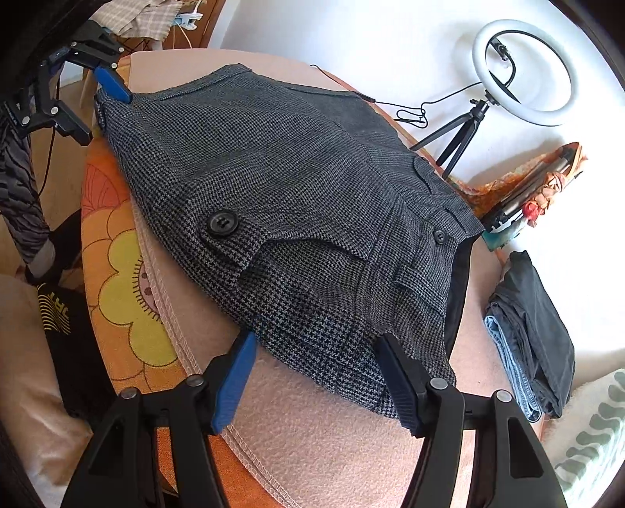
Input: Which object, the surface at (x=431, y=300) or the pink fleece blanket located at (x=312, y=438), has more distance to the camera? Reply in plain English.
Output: Farther: the surface at (x=431, y=300)
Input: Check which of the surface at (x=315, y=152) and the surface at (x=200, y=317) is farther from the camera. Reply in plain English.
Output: Probably the surface at (x=315, y=152).
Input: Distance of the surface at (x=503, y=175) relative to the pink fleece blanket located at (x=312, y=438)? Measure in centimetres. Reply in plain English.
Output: It's about 59.2 centimeters.
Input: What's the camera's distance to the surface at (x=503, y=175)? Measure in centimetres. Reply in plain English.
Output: The surface at (x=503, y=175) sits about 38.4 centimeters away.
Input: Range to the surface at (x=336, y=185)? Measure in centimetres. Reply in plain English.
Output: I'd say 20.1 centimeters.
